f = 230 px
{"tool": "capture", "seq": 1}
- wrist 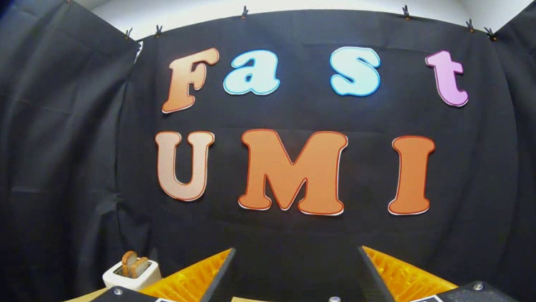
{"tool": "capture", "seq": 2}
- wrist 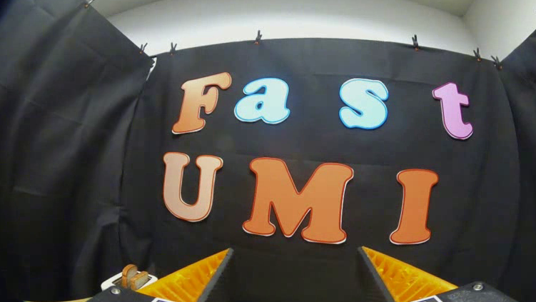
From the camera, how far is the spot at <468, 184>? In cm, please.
59.1
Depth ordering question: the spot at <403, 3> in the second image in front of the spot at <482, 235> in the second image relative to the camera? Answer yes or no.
no
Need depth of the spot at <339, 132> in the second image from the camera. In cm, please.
77.7
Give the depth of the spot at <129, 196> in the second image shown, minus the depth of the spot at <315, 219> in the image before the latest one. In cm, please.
24.2
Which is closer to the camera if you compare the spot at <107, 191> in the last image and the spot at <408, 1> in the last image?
spot at <107, 191> in the last image
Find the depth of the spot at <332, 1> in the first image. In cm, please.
89.3
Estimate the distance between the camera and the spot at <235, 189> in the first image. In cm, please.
79.8
